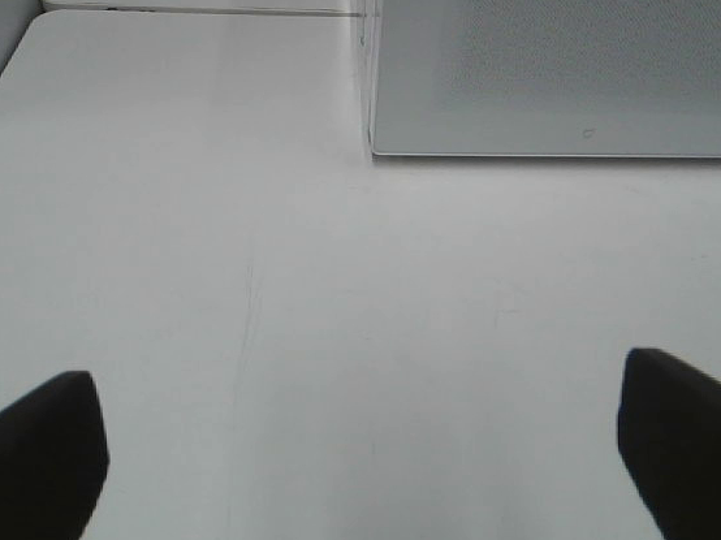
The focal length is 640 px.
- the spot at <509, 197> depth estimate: 52 centimetres
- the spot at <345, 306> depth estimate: 45 centimetres
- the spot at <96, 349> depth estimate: 42 centimetres
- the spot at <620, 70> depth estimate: 48 centimetres
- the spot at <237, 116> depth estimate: 58 centimetres
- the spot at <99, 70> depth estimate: 63 centimetres
